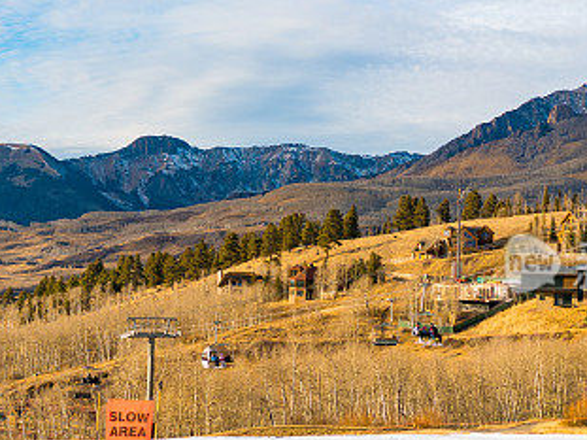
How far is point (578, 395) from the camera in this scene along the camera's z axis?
188ft

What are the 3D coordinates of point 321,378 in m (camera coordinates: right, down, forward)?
(2.05, 12.74, 65.71)

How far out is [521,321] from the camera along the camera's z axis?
78234 millimetres

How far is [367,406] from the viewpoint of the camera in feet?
203

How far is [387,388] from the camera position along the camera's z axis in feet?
208

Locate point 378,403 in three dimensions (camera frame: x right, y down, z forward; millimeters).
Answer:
(6069, 13718, 61846)

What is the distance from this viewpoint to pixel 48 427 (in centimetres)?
6530

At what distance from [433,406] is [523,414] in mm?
5875

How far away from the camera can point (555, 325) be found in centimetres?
7381

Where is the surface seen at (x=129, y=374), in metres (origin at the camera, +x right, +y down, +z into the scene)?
(-15.15, 14.36, 73.51)

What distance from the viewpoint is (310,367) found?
69012 millimetres

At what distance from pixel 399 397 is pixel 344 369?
6.84m

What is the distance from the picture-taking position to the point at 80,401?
7160 cm

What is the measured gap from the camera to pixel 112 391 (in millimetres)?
71005
